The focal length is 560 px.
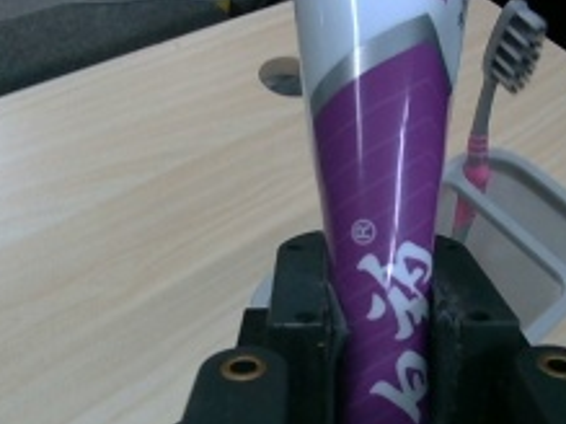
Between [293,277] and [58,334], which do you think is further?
[58,334]

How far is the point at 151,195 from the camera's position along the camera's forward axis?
1.177 feet

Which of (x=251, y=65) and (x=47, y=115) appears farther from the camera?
(x=251, y=65)

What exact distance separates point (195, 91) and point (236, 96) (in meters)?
0.03

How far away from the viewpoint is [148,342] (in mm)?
297

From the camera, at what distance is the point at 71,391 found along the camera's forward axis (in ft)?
0.91

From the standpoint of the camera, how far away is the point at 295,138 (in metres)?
0.40

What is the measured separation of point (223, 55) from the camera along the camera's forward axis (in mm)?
454

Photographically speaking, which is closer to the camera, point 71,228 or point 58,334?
point 58,334

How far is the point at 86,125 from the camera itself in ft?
1.28

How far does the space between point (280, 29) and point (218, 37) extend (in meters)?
0.06

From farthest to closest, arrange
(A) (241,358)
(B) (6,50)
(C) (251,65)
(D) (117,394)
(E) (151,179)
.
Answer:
(B) (6,50), (C) (251,65), (E) (151,179), (D) (117,394), (A) (241,358)

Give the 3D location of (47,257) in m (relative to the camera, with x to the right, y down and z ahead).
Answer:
(-0.131, 0.026, 0.324)

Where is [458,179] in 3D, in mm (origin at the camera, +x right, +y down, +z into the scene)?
(75, -14, 236)

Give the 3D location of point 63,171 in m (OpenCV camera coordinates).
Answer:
(-0.137, -0.025, 0.363)

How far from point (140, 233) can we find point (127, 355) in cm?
7.8

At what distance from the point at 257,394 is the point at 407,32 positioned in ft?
0.20

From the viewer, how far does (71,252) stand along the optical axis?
1.074 ft

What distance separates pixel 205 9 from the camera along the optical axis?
1560 mm

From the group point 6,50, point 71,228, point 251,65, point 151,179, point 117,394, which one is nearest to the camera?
point 117,394

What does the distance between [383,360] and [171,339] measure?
23.1 cm

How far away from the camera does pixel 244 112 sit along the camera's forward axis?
1.363 feet

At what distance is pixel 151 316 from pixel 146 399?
0.05m
